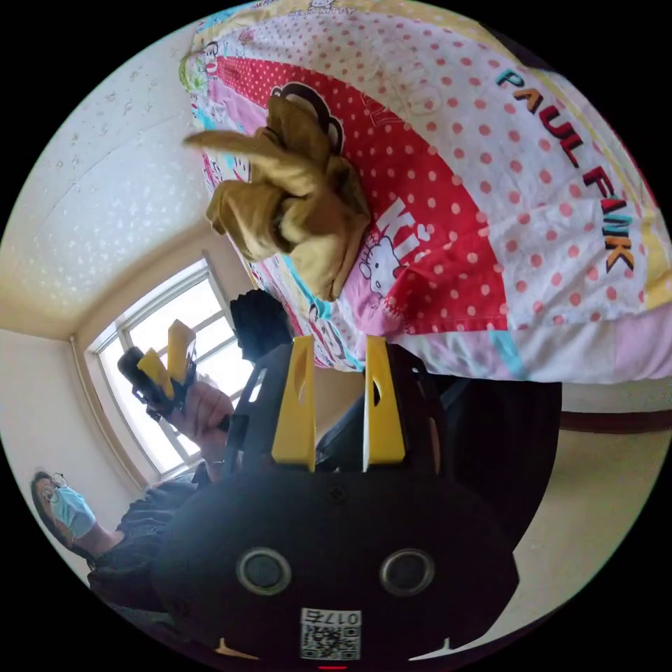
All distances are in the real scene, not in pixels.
Measured point to point, point (176, 249) and point (451, 309) are 95.4 inches apart.
Seen from the camera, point (389, 214) lies at a depth of 6.2 inches.
In terms of distance to the camera, between point (451, 309) and point (189, 256) the larger belongs to point (189, 256).
The camera sees point (176, 249) at a depth of 60.1 inches.
Measured from the camera, point (356, 204) is 6.8 inches away.
Seen from the camera, point (464, 346) lies at a depth of 6.3 inches.
